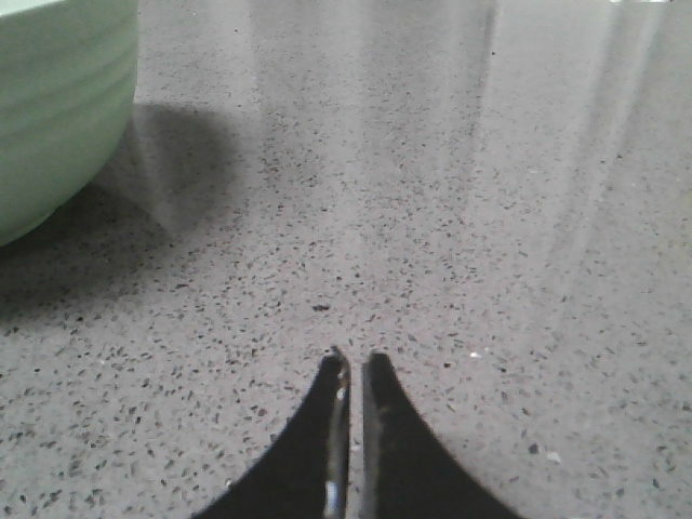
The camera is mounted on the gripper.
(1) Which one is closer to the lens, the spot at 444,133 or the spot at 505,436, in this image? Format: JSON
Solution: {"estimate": "spot at 505,436"}
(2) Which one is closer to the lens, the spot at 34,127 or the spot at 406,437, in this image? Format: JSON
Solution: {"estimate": "spot at 406,437"}
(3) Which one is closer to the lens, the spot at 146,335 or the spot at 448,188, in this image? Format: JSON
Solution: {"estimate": "spot at 146,335"}
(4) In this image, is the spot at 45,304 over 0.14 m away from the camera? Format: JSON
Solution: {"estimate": true}
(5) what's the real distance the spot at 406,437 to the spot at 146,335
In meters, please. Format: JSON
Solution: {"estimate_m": 0.128}
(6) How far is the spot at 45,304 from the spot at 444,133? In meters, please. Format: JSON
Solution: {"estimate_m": 0.220}
